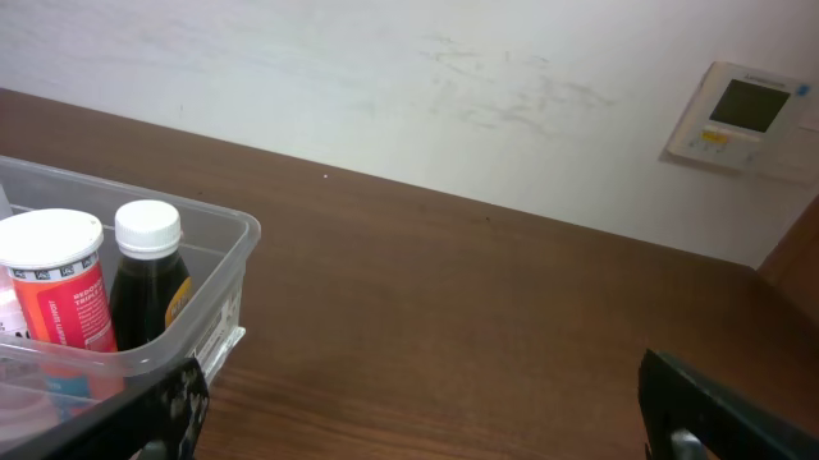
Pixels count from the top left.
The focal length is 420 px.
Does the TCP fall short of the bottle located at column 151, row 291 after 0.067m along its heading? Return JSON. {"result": true}
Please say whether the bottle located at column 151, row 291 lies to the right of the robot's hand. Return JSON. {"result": false}
